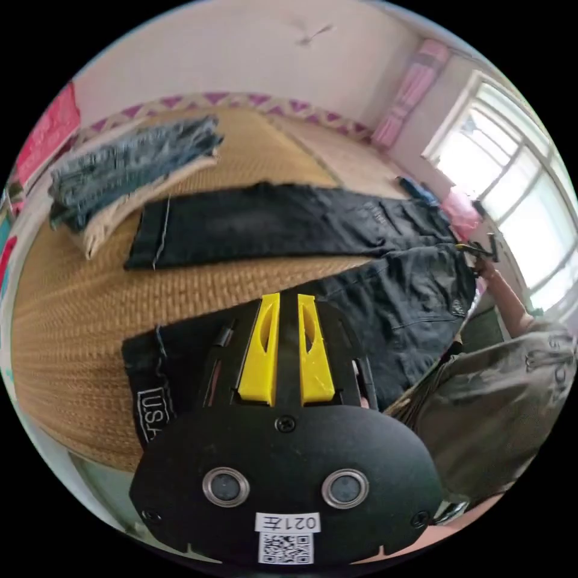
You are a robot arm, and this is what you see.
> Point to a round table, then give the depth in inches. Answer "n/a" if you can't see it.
n/a
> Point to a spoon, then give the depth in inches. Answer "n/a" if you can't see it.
n/a
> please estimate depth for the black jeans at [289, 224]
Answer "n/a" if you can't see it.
15.3in
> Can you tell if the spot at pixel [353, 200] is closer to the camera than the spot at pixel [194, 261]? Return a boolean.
false
